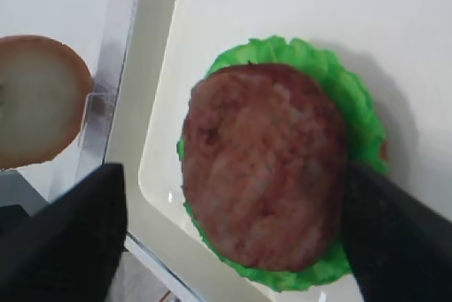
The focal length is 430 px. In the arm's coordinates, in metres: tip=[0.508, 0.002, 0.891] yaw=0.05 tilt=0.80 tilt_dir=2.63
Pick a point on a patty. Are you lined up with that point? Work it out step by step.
Patty: pixel (262, 163)
Spot straight below the gripper: (318, 172)
Gap right in the picture ≈ -0.019 m
Gap up in the picture ≈ 0.002 m
Picture right, in the arm's axes = (cos(yaw), sin(yaw)) = (cos(0.05), sin(0.05)) = (0.999, 0.050)
Picture up, in the arm's axes = (-sin(yaw), cos(yaw)) = (-0.050, 0.999)
Move = gap right * picture right + gap up * picture up = -0.019 * (0.999, 0.050) + 0.002 * (-0.050, 0.999) = (-0.019, 0.001) m
Target = tip + move = (0.508, 0.002) + (-0.019, 0.001) = (0.489, 0.003) m
Distance to move = sqrt((-0.019)^2 + 0.001^2) = 0.019 m
Lined up (within 0.02 m)? 0.019 < 0.02, so yes
